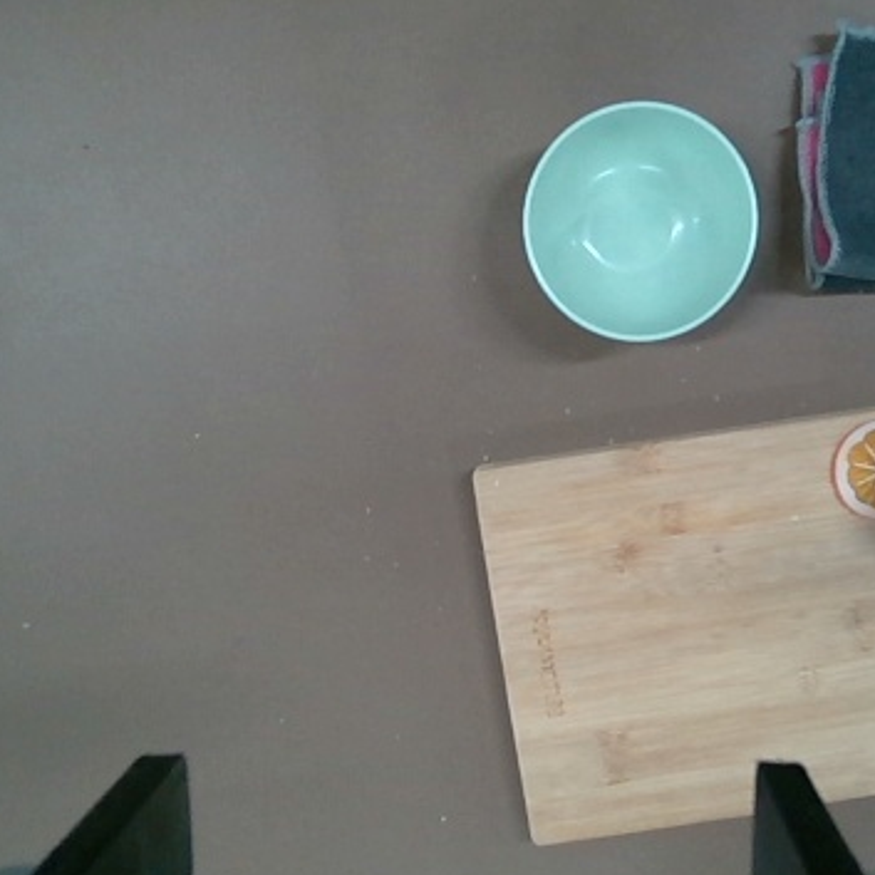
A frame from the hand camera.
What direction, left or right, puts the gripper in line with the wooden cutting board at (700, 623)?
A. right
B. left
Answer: A. right
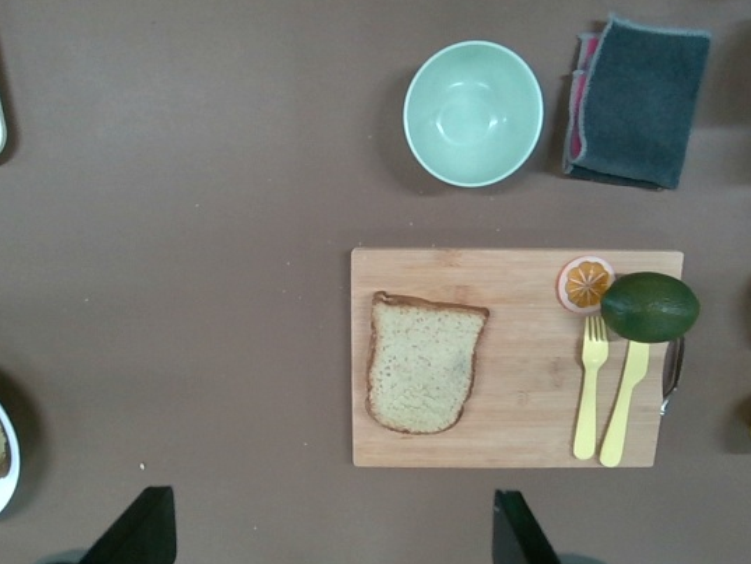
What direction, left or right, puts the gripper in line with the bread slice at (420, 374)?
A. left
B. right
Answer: B. right
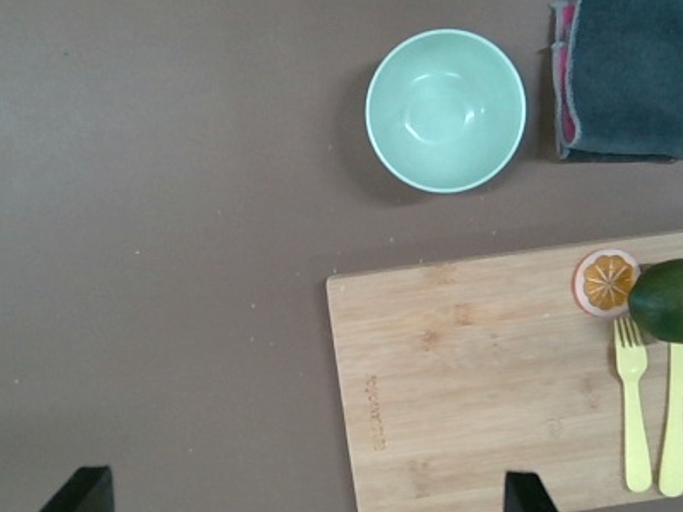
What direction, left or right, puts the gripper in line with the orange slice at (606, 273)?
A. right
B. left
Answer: A. right
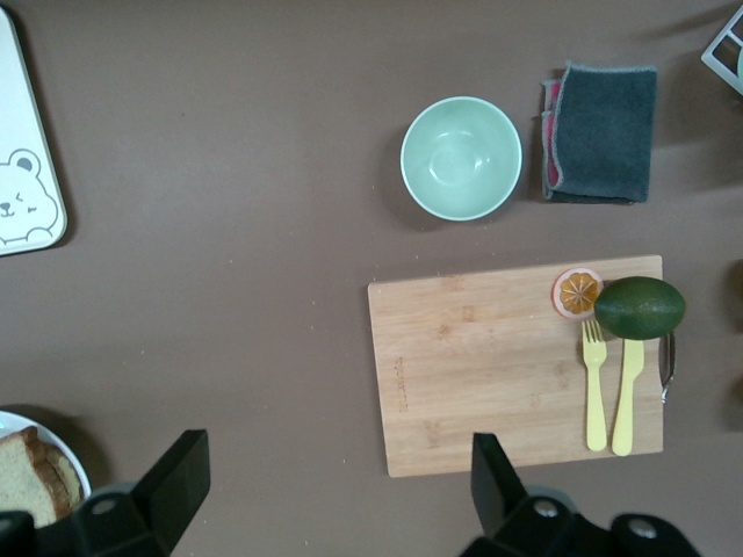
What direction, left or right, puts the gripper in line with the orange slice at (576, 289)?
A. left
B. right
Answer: B. right
